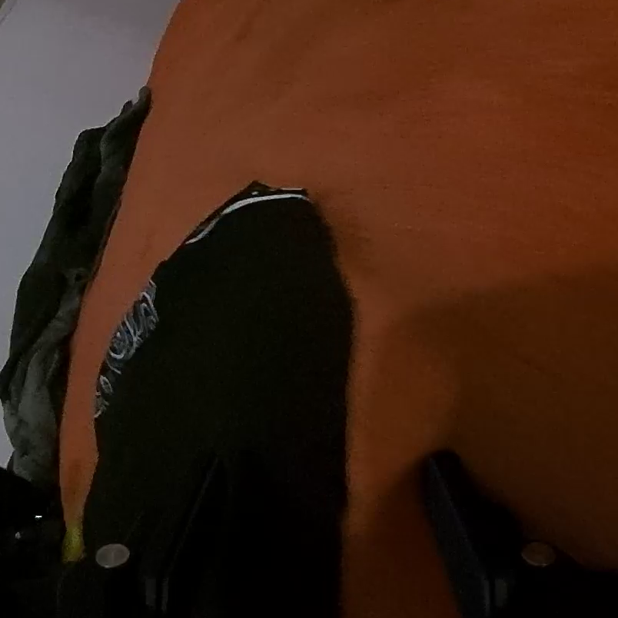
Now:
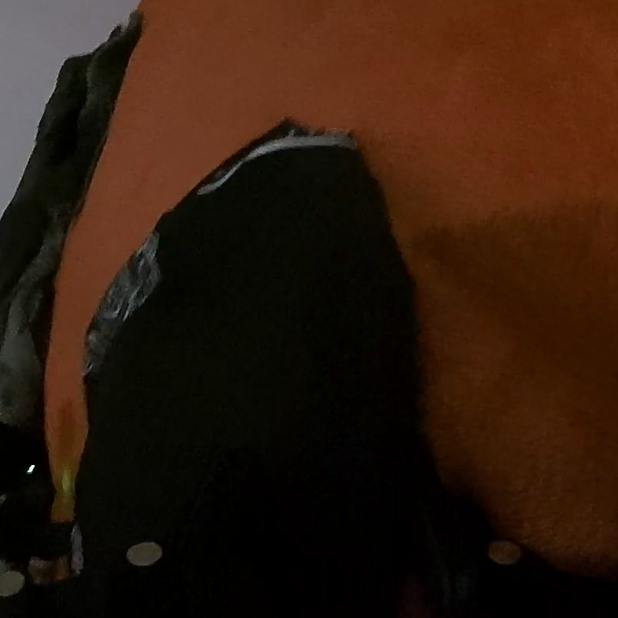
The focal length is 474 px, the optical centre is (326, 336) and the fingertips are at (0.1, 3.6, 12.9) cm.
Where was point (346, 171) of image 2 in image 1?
[303, 224]
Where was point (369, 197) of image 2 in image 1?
[323, 245]
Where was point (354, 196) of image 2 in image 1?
[311, 244]
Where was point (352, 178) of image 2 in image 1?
[308, 229]
